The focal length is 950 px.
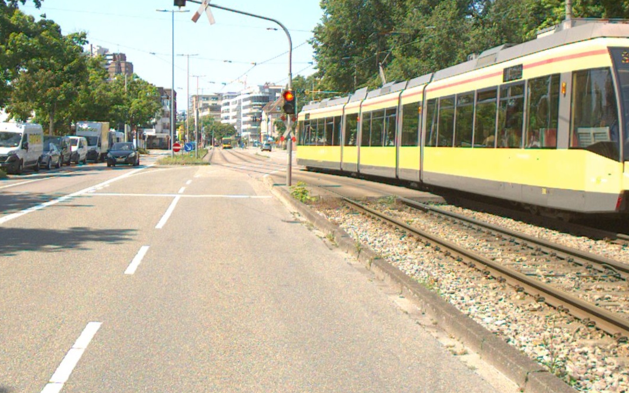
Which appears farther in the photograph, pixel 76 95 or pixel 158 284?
pixel 76 95

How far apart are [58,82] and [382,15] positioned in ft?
84.3

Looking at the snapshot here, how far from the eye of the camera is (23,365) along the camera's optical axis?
6.46 metres

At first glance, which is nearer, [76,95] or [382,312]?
[382,312]

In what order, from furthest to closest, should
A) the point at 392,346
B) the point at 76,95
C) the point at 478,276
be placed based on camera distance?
the point at 76,95, the point at 478,276, the point at 392,346

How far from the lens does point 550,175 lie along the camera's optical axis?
56.1ft

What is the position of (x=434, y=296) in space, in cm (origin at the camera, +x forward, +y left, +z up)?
(931, -115, -91)

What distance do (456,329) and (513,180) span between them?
11.5 metres

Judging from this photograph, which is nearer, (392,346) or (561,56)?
(392,346)

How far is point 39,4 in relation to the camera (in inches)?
2008

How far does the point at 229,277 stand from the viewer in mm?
10995

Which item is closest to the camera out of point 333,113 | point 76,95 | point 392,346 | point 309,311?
point 392,346

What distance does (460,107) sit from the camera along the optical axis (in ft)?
76.7

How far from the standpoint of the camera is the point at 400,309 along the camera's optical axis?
9325 mm

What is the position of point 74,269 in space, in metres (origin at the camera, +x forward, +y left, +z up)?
(11.32, 2.89, -0.85)

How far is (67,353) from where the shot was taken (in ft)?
22.3

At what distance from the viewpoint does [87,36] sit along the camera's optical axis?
71.5 m

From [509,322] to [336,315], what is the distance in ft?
5.02

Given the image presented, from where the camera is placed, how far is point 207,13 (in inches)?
1194

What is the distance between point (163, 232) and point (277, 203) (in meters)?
8.55

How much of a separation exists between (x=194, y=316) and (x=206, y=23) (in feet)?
75.6

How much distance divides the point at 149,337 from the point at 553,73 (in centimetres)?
1155

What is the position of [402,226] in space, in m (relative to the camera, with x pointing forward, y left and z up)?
(17.54, -1.60, -0.52)
